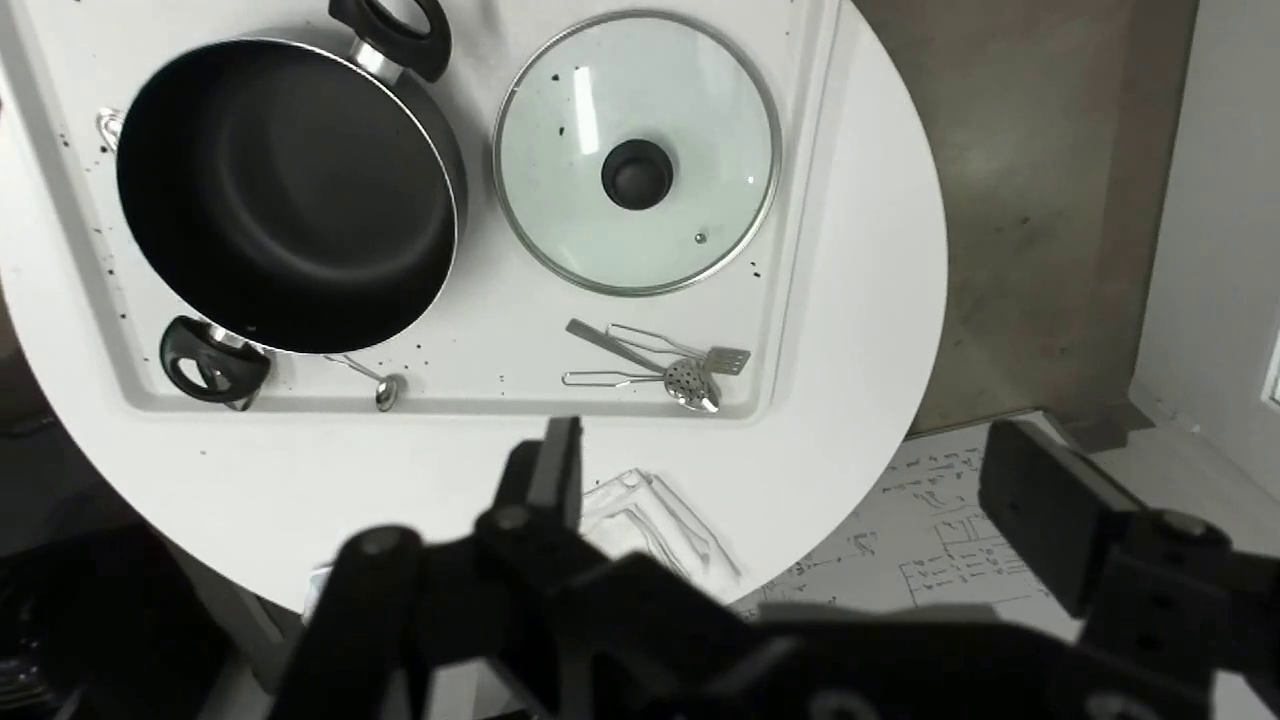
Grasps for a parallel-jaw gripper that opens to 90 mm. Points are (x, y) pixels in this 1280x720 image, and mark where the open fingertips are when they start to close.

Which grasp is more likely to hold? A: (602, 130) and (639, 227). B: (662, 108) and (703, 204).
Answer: A

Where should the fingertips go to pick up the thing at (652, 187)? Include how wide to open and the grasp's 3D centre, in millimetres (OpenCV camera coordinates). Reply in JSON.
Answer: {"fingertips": [[614, 134], [661, 210]], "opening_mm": 76, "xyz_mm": [-3, -160, 619]}

